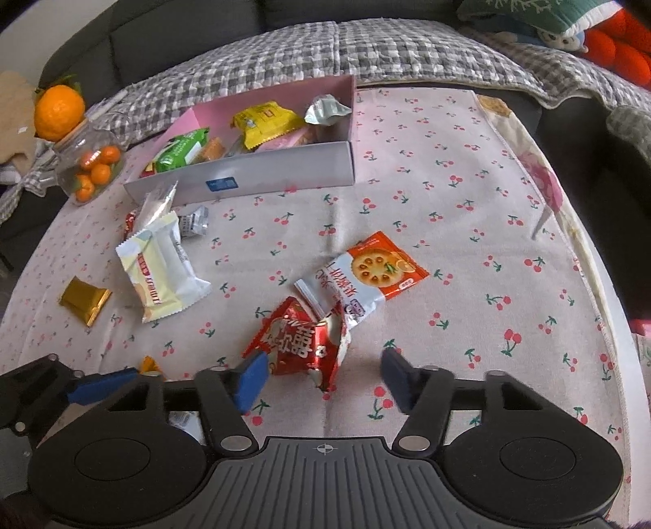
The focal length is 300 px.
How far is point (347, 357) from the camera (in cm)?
17.0
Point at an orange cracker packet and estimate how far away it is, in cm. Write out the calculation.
Location: (374, 270)
Edges: (314, 311), (402, 251)
Apparent size = sqrt((402 - 314)^2 + (311 - 251)^2) = 107 px
Actual size ≈ 7.1 cm
Distance from the camera = focal length * actual size / apparent size = 300 * 7.1 / 107 = 19.9 cm
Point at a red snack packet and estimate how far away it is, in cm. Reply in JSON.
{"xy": [297, 344], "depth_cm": 15.9}
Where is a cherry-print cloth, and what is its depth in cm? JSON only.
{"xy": [507, 298], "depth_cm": 17.2}
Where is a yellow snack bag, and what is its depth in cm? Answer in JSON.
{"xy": [265, 122], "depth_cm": 27.4}
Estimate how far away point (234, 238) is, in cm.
24.5
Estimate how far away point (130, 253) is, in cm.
21.8
